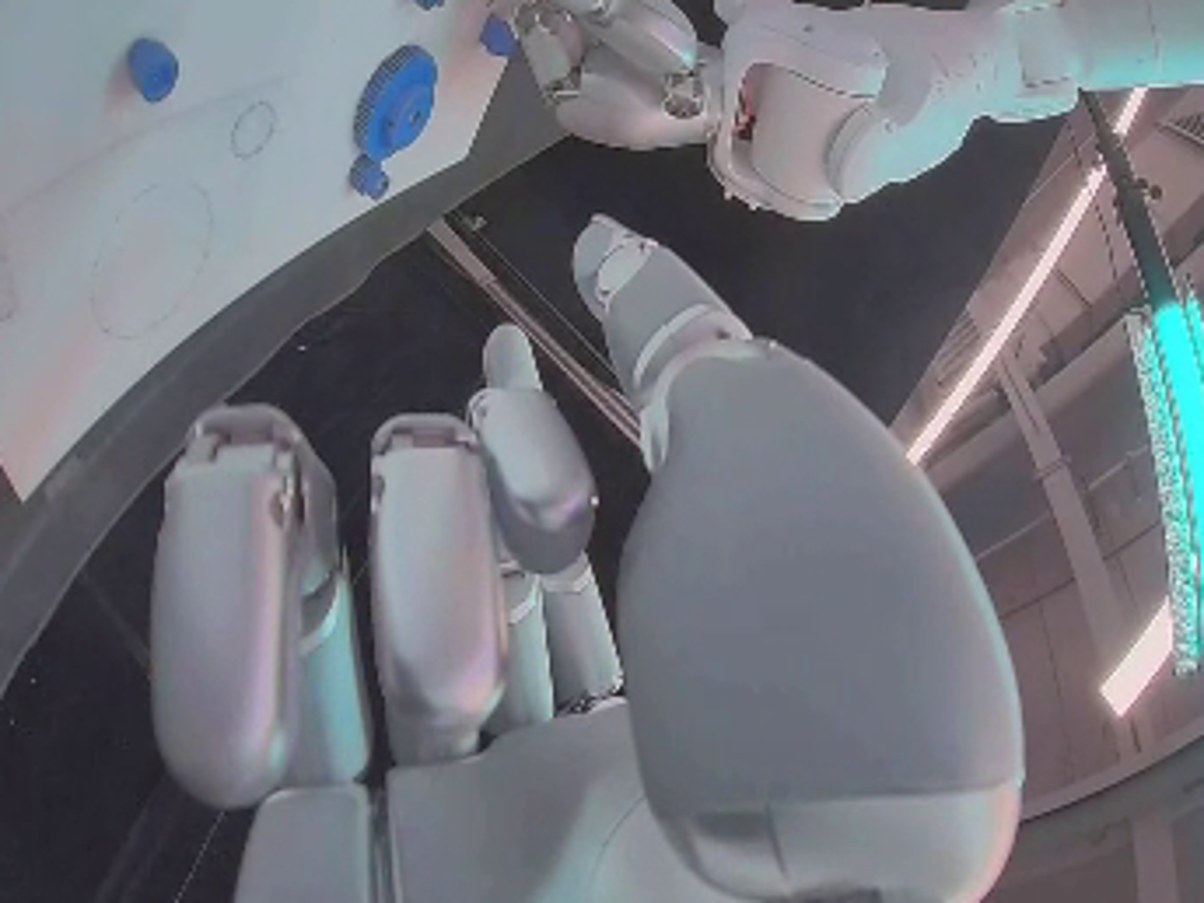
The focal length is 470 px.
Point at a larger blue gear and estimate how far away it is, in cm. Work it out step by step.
Pixel: (393, 113)
Endpoints: (372, 155), (423, 51)
Span in the image = √((423 - 372)² + (155 - 51)²) = 116 px
Actual span ≈ 5.7 cm
Depth = focal length · actual span / span in the image = 470 · 5.7 / 116 = 23.1 cm
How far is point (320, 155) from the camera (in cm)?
21.1
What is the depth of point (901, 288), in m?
1.151
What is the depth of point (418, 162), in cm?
33.1
